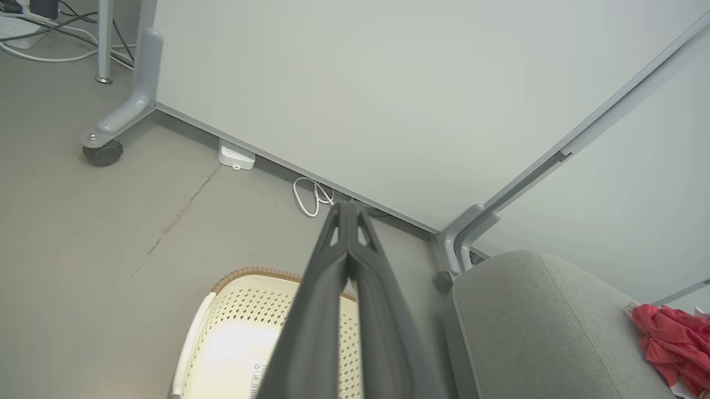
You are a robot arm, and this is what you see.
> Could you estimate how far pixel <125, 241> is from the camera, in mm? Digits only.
480
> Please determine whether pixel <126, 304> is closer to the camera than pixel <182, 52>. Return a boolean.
True
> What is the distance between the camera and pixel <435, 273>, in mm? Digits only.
896
